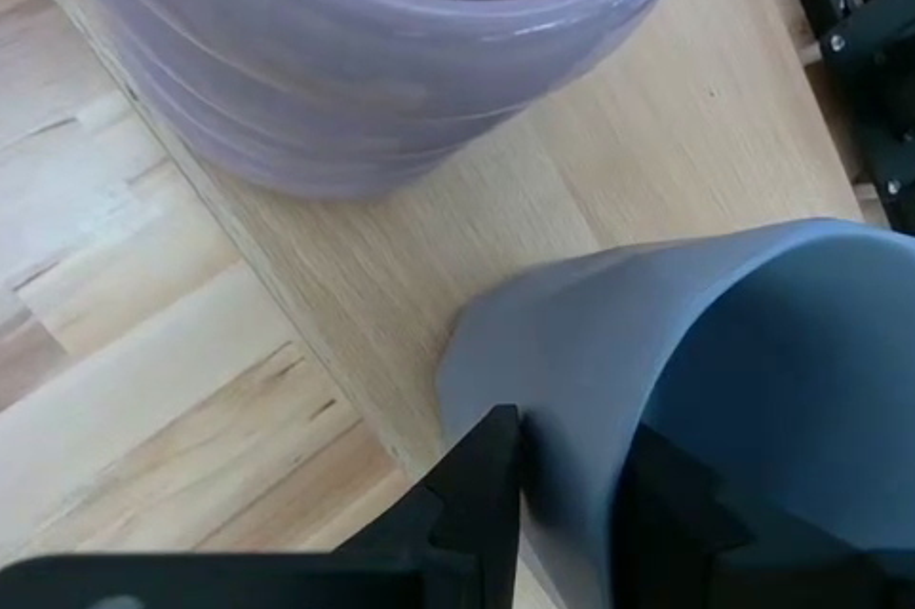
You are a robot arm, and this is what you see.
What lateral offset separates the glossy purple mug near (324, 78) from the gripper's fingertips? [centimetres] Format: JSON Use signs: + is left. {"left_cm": 2.9}
